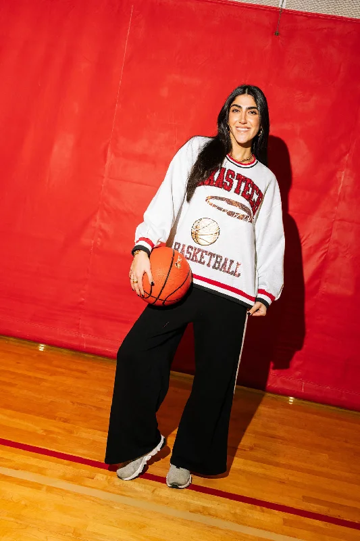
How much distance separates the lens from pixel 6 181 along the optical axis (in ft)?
10.6

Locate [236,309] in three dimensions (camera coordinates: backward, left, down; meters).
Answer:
(-1.84, -0.23, 0.16)

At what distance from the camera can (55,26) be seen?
308 cm

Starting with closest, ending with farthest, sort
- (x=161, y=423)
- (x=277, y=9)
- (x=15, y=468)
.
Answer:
(x=15, y=468) → (x=161, y=423) → (x=277, y=9)

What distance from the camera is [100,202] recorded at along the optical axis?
3170 mm

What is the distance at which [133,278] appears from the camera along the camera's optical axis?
5.73 feet

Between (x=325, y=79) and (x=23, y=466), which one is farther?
(x=325, y=79)

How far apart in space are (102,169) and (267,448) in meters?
2.06

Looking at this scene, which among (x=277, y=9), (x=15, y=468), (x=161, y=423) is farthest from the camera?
(x=277, y=9)

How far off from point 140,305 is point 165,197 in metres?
1.49

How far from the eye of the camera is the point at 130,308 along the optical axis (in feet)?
10.5

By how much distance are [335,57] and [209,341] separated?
7.20ft

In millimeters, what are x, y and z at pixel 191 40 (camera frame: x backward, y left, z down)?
(-3018, -77, -1528)

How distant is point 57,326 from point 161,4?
232 centimetres

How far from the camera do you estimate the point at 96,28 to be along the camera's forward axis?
3.06m

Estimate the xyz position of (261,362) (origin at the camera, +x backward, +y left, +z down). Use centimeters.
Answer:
(-316, -56, 64)

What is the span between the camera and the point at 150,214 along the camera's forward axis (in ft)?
5.91

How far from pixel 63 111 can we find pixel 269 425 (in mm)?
2463

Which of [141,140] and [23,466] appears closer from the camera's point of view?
[23,466]

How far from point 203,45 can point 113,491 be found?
8.84 ft

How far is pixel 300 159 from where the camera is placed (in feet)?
9.87

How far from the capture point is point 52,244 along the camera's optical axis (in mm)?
3238
